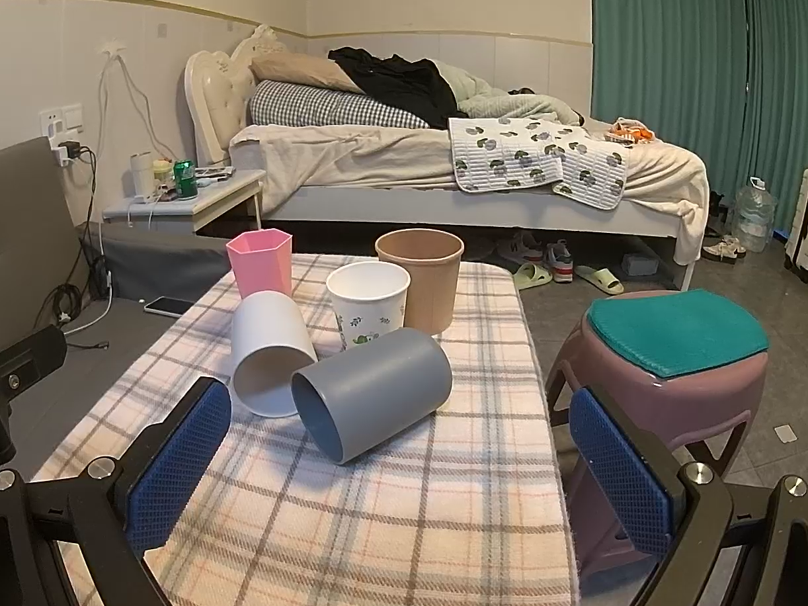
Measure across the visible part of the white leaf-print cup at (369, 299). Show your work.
Physical size ≈ 6.6 cm
Opposite edges: (333, 310), (408, 288)
Apparent size = √((408 - 333)² + (310 - 288)²) = 78 px
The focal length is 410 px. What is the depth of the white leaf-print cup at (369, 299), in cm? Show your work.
Distance from the camera = focal length × physical size / apparent size = 410 × 6.6 / 78 = 34.7 cm
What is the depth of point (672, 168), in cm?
130.2
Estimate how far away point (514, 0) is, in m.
2.392
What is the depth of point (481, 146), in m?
1.405
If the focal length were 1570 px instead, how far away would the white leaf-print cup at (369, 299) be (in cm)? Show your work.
Distance from the camera = focal length × physical size / apparent size = 1570 × 6.6 / 78 = 132.8 cm
